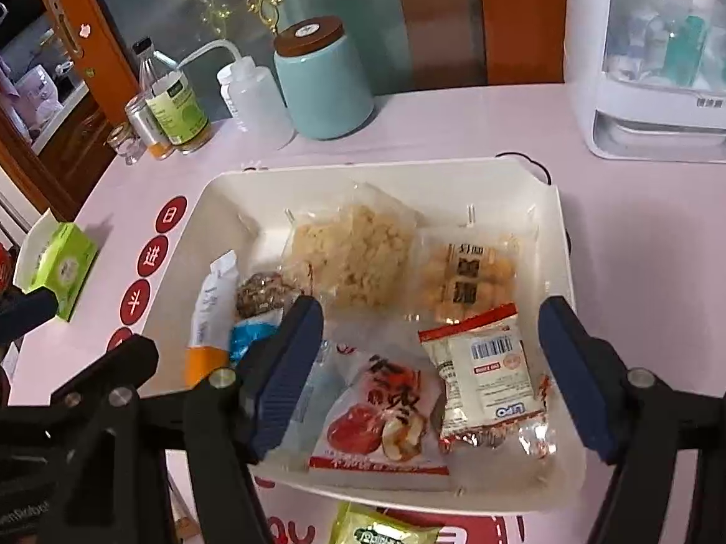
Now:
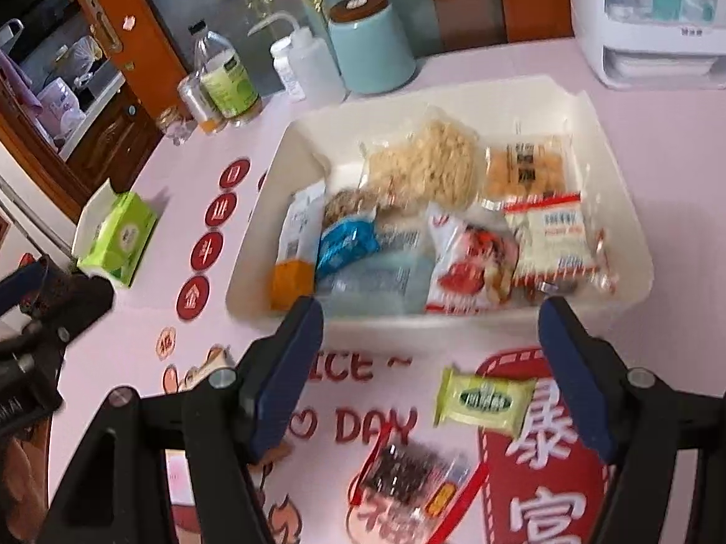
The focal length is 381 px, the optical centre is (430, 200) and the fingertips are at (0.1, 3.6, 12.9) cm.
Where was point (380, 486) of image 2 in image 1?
out of view
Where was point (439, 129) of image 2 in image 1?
[366, 217]
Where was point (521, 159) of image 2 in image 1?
[463, 268]
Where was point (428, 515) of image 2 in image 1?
out of view
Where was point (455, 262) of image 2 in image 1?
[353, 407]
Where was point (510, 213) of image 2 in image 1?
[428, 344]
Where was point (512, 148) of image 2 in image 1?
[454, 250]
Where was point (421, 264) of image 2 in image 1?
[326, 386]
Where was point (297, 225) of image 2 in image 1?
[207, 304]
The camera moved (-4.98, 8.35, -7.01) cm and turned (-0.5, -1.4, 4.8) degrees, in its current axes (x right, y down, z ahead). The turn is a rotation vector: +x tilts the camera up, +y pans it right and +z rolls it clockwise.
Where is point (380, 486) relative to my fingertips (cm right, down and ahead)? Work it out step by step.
Same point in image 1: out of view, so can't triangulate
Estimated depth ~ 21.4 cm
Right of the camera ~ -3.6 cm
Down from the camera ~ 20.4 cm
From the fingertips = (right, down, depth) - fingertips = (-3.6, 20.4, 21.4) - (0.1, 3.6, 12.9) = (-3.7, 16.8, 8.5) cm
If I closed now, would that point be between the fingertips? no
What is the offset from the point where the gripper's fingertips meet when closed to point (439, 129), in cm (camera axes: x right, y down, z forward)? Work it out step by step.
Same point in image 1: (366, 217)
Lens distortion: small
Without the rotation = (366, 217) rotated by (0.5, 1.4, -4.8) degrees = (377, 219)
Parallax in y = 219 - 129 = 90 px
Pixels from centre = 219 - 200 = 19 px
Depth = (focal length * move down - pixels from centre * move ahead) / parallax = (381 * 8.35 - 19 * (-7.01)) / 90 = (3181.35 - (-133.19)) / 90 = 3314.54 / 90 = 36.8 cm
Right of the camera = (x - centre x) * depth / focal length = (439 - 430) * 36.8 / 381 = 0.9 cm
Down from the camera = (y - centre y) * depth / focal length = (129 - 200) * 36.8 / 381 = -6.9 cm
From the fingertips = (right, down, depth) - fingertips = (0.9, -6.9, 36.8) - (0.1, 3.6, 12.9) = (0.8, -10.5, 23.9) cm
If I closed now, would that point be between the fingertips? no
